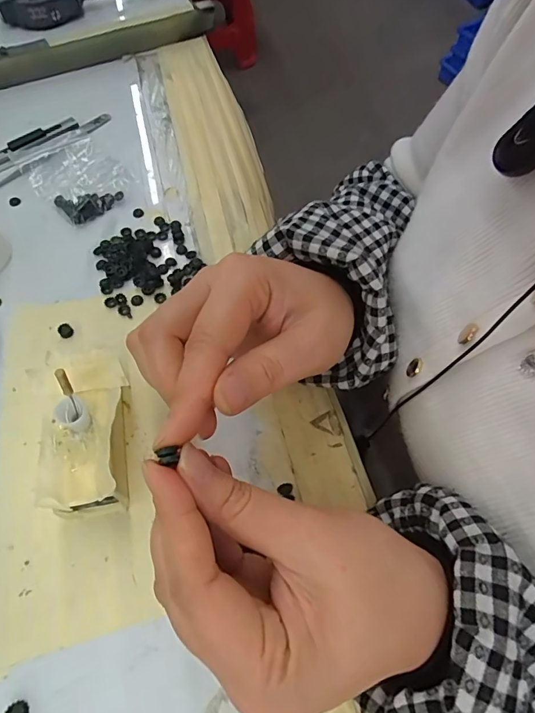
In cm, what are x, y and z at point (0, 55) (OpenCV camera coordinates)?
(-24.2, -27.3, 36.3)

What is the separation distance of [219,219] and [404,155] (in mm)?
158

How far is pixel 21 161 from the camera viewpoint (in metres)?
0.328

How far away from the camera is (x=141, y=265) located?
0.292 metres

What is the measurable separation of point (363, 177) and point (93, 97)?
25.7cm

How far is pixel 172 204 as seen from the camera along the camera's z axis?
0.327 metres

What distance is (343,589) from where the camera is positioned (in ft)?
0.479

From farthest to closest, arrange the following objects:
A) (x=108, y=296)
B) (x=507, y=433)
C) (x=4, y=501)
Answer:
(x=108, y=296) > (x=4, y=501) > (x=507, y=433)

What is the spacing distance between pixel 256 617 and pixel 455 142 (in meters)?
0.250

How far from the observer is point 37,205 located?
0.319 m

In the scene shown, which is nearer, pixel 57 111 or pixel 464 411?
pixel 464 411

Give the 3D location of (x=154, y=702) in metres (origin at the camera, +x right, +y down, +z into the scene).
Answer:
(-0.050, 0.152, 0.192)

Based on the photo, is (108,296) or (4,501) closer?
(4,501)

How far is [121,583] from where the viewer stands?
0.210 metres

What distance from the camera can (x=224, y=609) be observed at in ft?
0.440

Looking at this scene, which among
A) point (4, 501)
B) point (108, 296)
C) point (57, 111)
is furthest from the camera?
point (57, 111)

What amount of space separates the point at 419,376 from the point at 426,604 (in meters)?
0.108

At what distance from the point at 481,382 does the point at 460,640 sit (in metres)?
0.102

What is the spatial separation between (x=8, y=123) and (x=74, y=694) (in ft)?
1.368

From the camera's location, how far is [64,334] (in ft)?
0.872

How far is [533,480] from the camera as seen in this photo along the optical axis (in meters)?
0.176

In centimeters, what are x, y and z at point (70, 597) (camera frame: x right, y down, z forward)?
(-9.6, 11.7, 20.6)

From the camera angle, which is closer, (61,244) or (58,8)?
(61,244)
